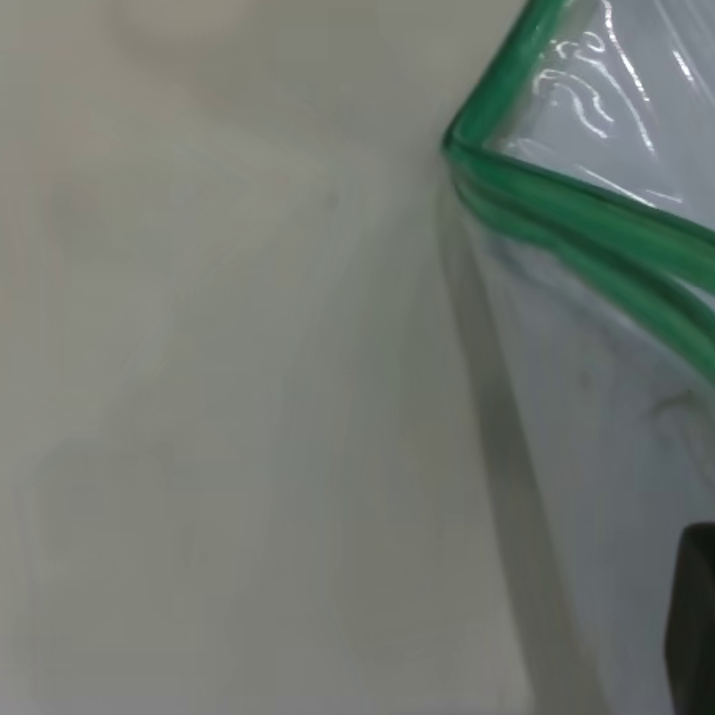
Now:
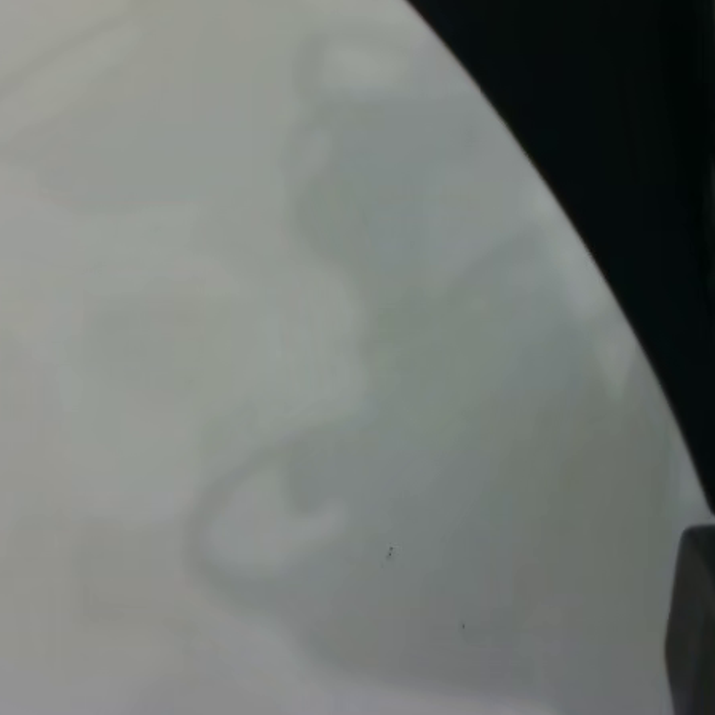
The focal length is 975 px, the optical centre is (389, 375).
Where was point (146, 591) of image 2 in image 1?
[88, 242]
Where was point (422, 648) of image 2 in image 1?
[357, 296]
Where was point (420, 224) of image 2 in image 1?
out of view
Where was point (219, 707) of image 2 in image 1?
[160, 343]
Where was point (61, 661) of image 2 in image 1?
[4, 301]
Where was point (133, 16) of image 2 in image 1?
out of view
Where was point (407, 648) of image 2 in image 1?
[343, 296]
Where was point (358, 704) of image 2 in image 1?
[294, 342]
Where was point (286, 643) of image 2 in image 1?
[226, 290]
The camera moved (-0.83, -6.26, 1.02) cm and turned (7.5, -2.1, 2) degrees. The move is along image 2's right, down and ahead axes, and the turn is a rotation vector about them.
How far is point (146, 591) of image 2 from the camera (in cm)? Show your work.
Match in image 1: (88, 242)
Lens distortion: small
With the camera's turn undone = (88, 242) rotated by (-7.5, 2.1, -2) degrees = (127, 381)
Parallax in y = 381 − 591 = -210 px
Pixels from centre = 381 − 375 = 6 px
Depth = (focal length × move down − pixels from centre × move ahead) / parallax = (975 × (-6.26) − 6 × 1.02) / (-210) = (-6103.5 − 6.12) / (-210) = -6109.62 / (-210) = 29.1 cm
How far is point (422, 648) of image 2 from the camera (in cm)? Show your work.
Match in image 1: (357, 296)
Lens distortion: small
With the camera's turn undone = (357, 296) rotated by (-7.5, 2.1, -2) degrees = (392, 424)
Parallax in y = 424 − 648 = -224 px
Pixels from centre = 424 − 375 = 49 px
Depth = (focal length × move down − pixels from centre × move ahead) / parallax = (975 × (-6.26) − 49 × 1.02) / (-224) = (-6103.5 − 49.98) / (-224) = -6153.48 / (-224) = 27.5 cm
